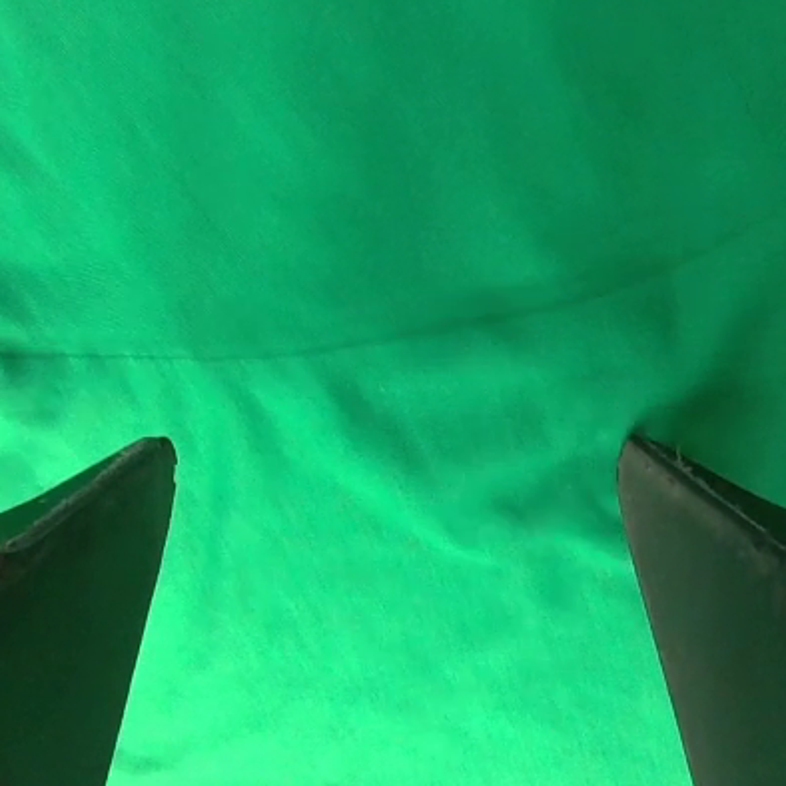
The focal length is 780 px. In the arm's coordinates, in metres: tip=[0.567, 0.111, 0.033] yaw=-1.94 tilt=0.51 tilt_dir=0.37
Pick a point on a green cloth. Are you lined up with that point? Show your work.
Green cloth: pixel (384, 186)
Where the gripper would land: (418, 416)
Error right in the image ≈ -0.007 m
Error up in the image ≈ 0.048 m
Image right, in the arm's axes = (cos(yaw), sin(yaw)) = (cos(-1.94), sin(-1.94)) = (-0.361, -0.933)
Image up, in the arm's axes = (-sin(yaw), cos(yaw)) = (0.933, -0.361)
Move = error right × image right + error up × image up = -0.007 × (-0.361, -0.933) + 0.048 × (0.933, -0.361) = (0.047, -0.011) m
Target = tip + move = (0.567, 0.111) + (0.047, -0.011) = (0.614, 0.100) m
Distance to move = √(0.047² + (-0.011)²) = 0.048 m
Lined up (within 0.02 m)? 0.048 ≥ 0.02, so no
